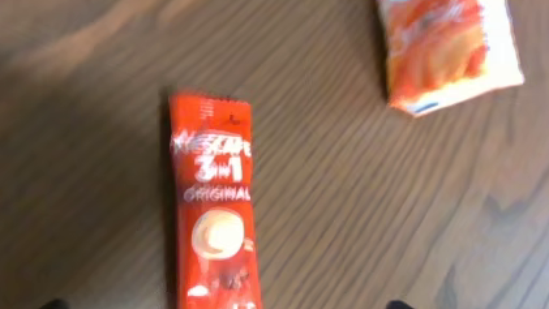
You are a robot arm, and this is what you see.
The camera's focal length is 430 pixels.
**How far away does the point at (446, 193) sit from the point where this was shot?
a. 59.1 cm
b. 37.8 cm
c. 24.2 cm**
c

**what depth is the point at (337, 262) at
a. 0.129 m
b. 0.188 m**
b

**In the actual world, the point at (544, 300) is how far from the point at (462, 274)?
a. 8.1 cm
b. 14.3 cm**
a

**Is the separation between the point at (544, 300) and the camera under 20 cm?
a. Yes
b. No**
b

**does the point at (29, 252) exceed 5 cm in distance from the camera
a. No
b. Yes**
b

